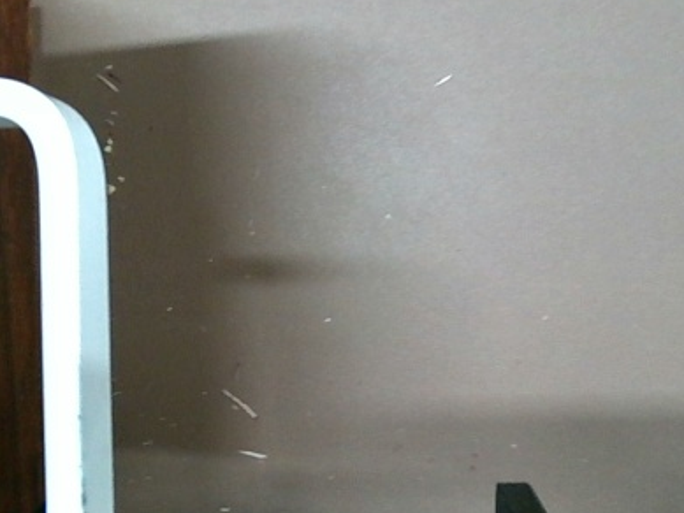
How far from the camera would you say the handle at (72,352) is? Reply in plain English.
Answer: Maybe 120mm.
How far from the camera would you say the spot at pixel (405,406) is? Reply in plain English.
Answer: Maybe 265mm.
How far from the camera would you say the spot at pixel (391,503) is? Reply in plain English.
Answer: Maybe 265mm.
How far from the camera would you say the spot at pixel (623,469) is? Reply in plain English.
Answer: Maybe 250mm.
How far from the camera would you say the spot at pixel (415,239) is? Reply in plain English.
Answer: Maybe 264mm.
